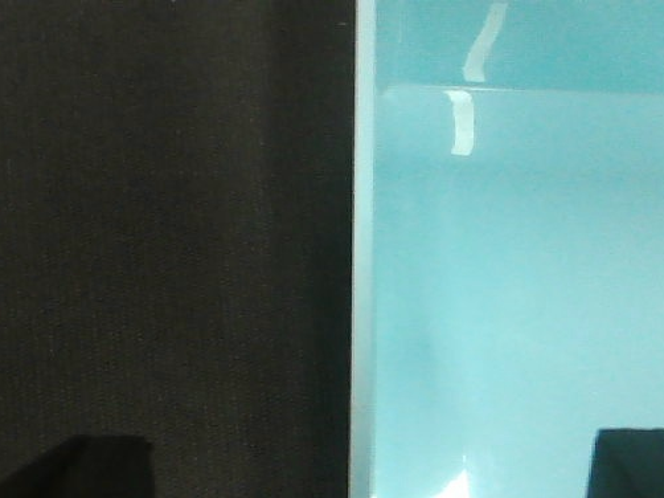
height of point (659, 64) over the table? 0.9 inches
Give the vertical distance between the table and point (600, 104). 0.0 inches
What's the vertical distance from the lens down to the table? 9.2 inches
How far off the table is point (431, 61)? 0.7 inches
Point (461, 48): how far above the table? 1.0 inches
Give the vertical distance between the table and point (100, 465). 5.4 inches
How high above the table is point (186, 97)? 0.0 inches
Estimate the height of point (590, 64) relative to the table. 0.8 inches
